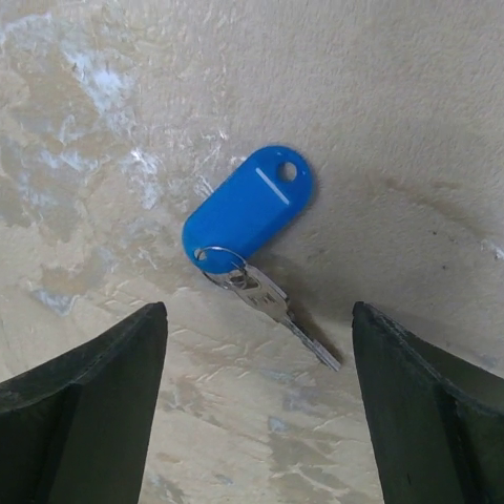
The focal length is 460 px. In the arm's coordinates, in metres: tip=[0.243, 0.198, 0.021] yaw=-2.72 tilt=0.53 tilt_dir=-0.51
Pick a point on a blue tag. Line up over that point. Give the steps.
Blue tag: at (264, 194)
Spot straight below the gripper: (268, 319)
Offset right in the image: about 0.001 m
Offset up in the image: about 0.046 m
Image right, in the arm's axes = (cos(yaw), sin(yaw)) = (cos(-2.72), sin(-2.72)) = (-0.912, -0.409)
Image up, in the arm's axes = (-sin(yaw), cos(yaw)) = (0.409, -0.912)
Move = offset right * image right + offset up * image up = 0.001 * (-0.912, -0.409) + 0.046 * (0.409, -0.912) = (0.018, -0.042) m
Goal = tip + move = (0.243, 0.198) + (0.018, -0.042) = (0.261, 0.156) m
Distance to move = sqrt(0.018^2 + (-0.042)^2) = 0.046 m
Lined up before moving (within 0.02 m)? 0.046 >= 0.02, so no
